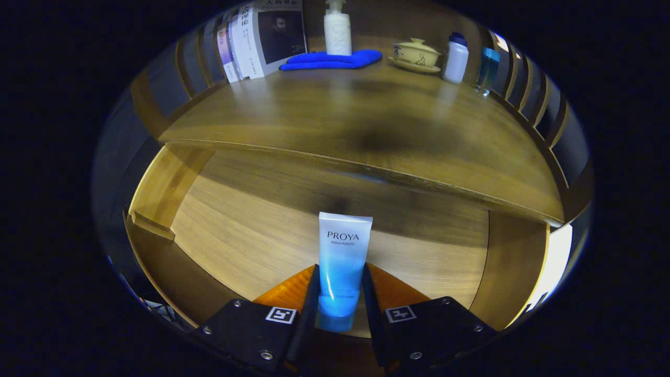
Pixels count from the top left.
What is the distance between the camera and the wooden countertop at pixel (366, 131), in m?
roughly 0.095 m
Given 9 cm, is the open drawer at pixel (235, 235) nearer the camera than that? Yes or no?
no
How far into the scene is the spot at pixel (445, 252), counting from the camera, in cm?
roughly 15.9 cm
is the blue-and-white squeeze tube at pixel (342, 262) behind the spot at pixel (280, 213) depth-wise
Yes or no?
no
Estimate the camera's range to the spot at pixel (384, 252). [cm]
roughly 16.8 cm
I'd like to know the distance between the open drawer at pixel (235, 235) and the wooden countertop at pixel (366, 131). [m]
roughly 0.200 m
